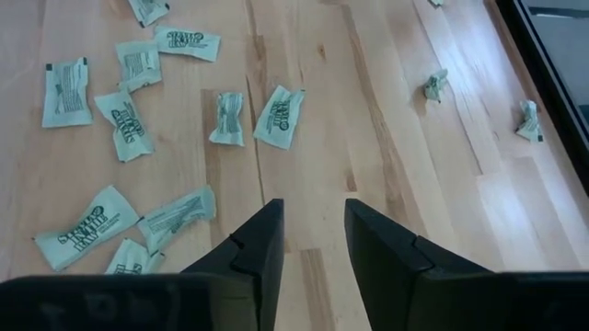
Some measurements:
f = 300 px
[request] Is the breadth of the stray packet seen at [279, 118] smaller than 16 millimeters? Yes or no?
[reply] No
[request] Tell me: the stray packet seen at [279, 118] or the pale green packet seen at [109, 216], which is nearer the camera? Answer in a sentence.
[reply] Checking the stray packet seen at [279, 118] against the pale green packet seen at [109, 216], the one with less depth is the pale green packet.
